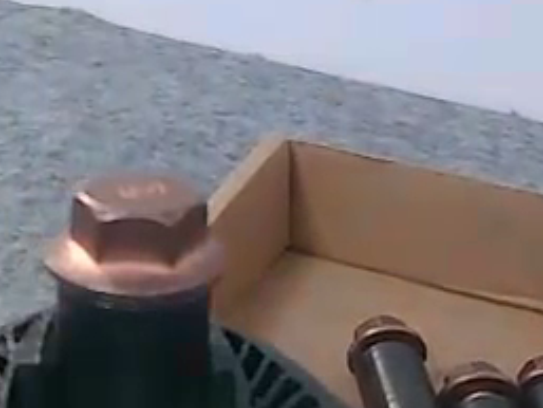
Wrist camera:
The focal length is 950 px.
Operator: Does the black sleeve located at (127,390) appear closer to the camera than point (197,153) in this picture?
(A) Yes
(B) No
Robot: A
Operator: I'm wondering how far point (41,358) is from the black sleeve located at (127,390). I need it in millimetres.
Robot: 11 millimetres
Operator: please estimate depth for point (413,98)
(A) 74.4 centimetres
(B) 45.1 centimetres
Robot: B
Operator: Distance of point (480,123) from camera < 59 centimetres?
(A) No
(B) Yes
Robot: B
